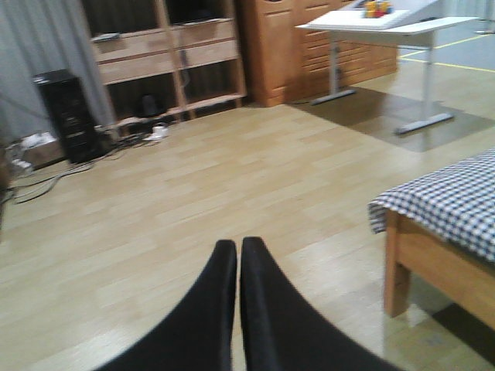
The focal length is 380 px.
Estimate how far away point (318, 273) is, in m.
1.426
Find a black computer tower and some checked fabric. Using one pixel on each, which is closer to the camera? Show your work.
Black computer tower: pixel (60, 88), depth ≈ 253.6 cm
Checked fabric: pixel (451, 200), depth ≈ 92.0 cm
Depths: 92.0 < 253.6
Closer: checked fabric
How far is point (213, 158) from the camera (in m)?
2.541
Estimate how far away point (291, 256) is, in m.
1.533
